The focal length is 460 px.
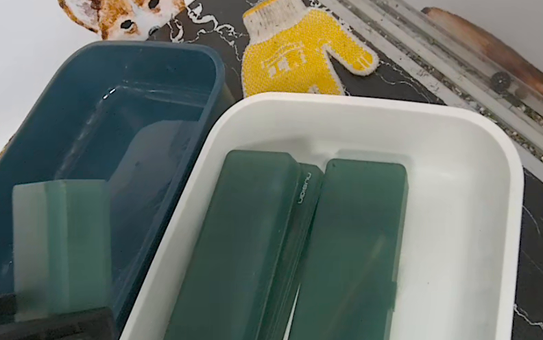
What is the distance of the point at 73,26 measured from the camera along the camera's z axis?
2.008ft

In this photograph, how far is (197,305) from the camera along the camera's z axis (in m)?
0.353

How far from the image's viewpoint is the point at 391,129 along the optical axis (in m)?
0.363

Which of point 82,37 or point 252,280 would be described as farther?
point 82,37

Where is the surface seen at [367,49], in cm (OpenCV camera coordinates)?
(9.9, -11.8, 46.6)

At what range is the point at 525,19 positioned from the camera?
1.278 feet

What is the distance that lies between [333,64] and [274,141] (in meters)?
0.118

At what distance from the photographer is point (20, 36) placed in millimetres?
588

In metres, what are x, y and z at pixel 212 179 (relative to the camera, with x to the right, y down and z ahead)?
(-0.050, 0.006, 0.393)

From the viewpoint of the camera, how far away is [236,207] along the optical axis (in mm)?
374

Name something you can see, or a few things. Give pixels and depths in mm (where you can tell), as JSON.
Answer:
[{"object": "white storage box", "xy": [350, 108]}, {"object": "dark green pencil case", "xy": [66, 266], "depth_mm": 203}]

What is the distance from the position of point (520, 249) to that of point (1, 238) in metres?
0.506

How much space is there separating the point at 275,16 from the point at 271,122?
17.9cm

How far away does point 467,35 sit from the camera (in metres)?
0.457

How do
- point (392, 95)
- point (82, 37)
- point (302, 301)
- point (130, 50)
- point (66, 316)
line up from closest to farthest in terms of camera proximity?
point (66, 316) → point (302, 301) → point (392, 95) → point (130, 50) → point (82, 37)

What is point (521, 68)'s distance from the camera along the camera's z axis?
1.387 ft

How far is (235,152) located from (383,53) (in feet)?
0.612

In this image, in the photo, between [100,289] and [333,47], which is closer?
[100,289]
